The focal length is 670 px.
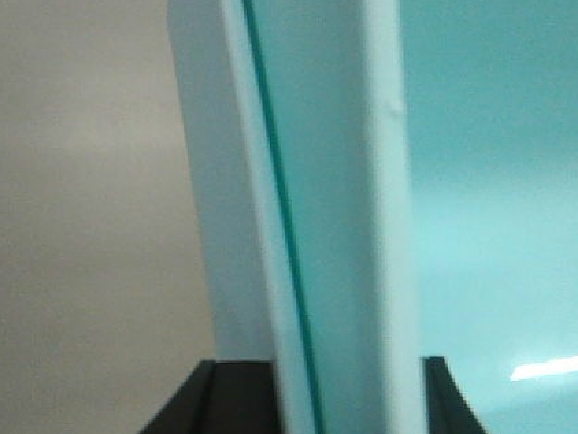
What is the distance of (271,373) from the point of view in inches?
4.00

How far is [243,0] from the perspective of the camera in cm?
11.7

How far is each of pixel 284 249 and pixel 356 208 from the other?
27mm

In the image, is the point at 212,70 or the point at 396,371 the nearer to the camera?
the point at 396,371

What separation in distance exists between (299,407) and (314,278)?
18mm

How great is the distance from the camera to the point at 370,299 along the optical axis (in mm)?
80

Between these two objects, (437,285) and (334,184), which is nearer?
(334,184)

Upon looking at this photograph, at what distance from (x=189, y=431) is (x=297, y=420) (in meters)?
0.015

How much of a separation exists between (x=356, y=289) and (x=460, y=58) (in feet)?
0.521

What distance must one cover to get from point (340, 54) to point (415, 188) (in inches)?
6.20

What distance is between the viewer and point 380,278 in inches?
3.07

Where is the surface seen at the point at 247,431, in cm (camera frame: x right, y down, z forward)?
(-0.5, 2.8, 8.9)

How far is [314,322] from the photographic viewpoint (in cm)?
9.9

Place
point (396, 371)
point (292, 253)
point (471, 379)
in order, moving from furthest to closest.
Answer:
point (471, 379)
point (292, 253)
point (396, 371)

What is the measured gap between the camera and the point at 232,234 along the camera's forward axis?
0.163 m

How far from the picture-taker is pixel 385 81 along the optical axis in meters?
0.076

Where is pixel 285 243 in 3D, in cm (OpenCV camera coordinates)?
(-0.1, 0.4, 10.9)

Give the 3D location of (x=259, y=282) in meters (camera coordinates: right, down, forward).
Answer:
(-0.005, 0.012, 0.120)

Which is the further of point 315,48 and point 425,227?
point 425,227

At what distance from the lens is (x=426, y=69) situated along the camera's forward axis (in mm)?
224

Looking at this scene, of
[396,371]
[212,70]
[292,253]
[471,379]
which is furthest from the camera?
[471,379]

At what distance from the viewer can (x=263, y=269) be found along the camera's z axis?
0.113 m
